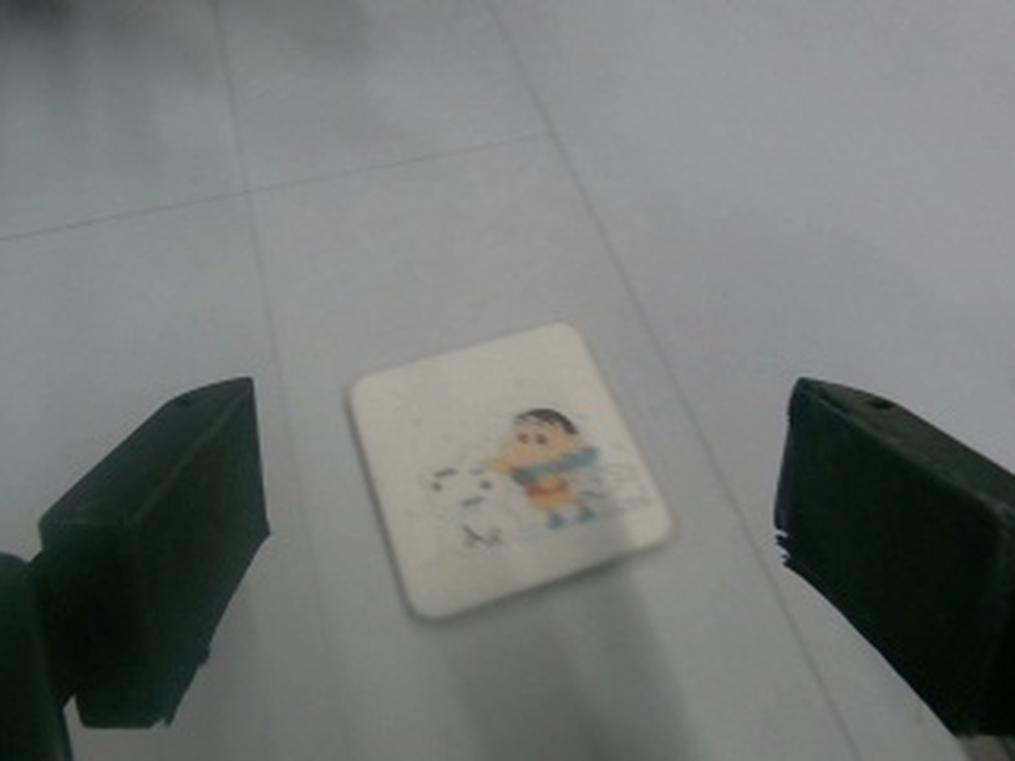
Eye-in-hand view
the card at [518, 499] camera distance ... 15 cm
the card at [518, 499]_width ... 6 cm
